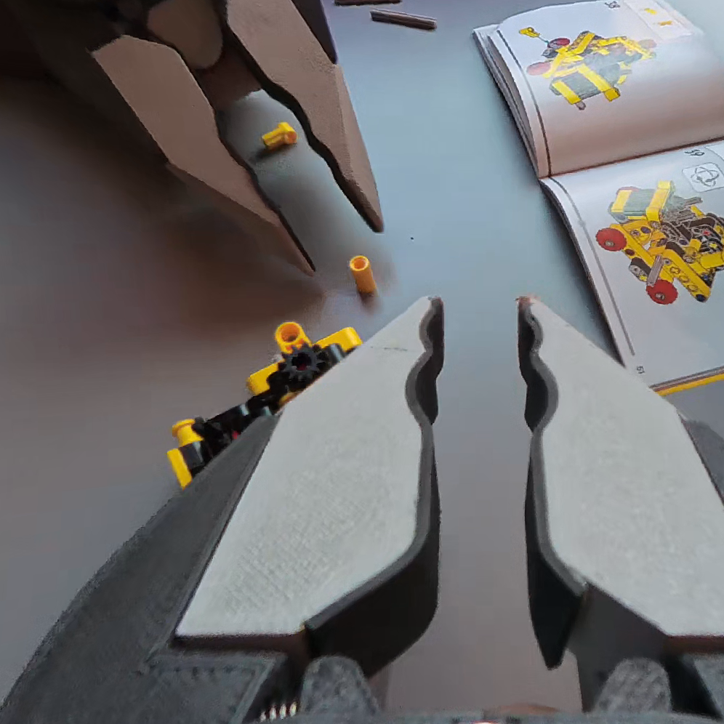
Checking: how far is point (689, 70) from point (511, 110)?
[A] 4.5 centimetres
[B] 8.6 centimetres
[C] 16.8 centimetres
B
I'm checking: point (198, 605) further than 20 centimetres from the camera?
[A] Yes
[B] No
B
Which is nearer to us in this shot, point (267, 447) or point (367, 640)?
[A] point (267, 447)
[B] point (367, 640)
B
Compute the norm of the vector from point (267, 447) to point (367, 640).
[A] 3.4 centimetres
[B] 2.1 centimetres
A
